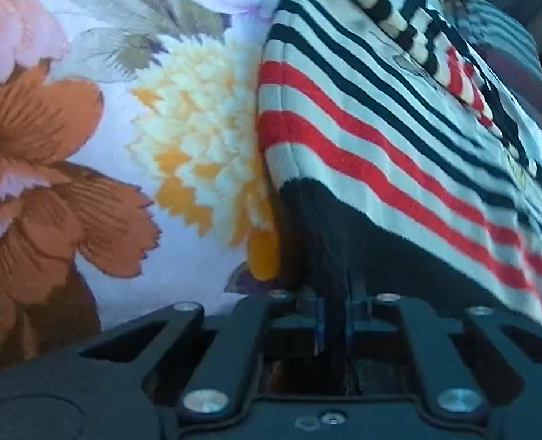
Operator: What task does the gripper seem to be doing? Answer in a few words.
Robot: Handling or folding striped fabric
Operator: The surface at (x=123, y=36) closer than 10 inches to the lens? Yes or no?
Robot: yes
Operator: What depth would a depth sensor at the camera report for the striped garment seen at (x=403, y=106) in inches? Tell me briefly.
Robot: I'd estimate 10.3 inches.
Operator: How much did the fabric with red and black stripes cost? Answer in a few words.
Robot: Can't tell from the photo
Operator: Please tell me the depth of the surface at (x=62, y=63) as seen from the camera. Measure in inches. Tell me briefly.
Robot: That's 4.9 inches.
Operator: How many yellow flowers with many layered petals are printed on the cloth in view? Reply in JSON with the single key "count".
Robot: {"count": 1}
